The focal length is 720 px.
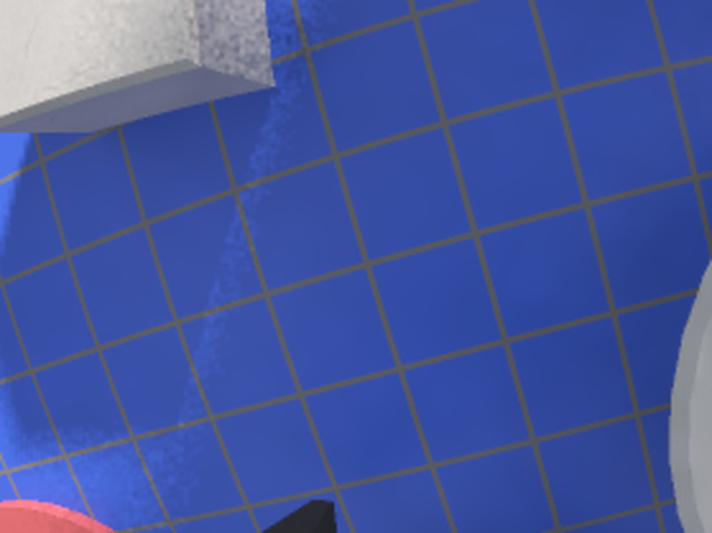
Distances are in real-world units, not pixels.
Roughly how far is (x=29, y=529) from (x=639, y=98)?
162mm

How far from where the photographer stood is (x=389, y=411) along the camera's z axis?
134 millimetres

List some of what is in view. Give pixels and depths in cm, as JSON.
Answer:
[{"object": "block", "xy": [121, 16], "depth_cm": 9.7}]

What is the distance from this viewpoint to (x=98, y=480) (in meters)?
0.15

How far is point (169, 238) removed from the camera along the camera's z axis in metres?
0.14

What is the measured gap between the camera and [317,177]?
130 millimetres

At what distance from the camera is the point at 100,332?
0.14m

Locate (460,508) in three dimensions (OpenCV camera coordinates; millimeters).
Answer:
(20, 48, 134)

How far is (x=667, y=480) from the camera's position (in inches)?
4.91

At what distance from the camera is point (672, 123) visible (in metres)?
0.12

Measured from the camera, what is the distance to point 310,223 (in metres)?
0.13

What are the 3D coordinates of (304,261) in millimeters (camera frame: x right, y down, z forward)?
(-9, -1, 133)

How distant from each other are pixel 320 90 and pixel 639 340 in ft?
0.24
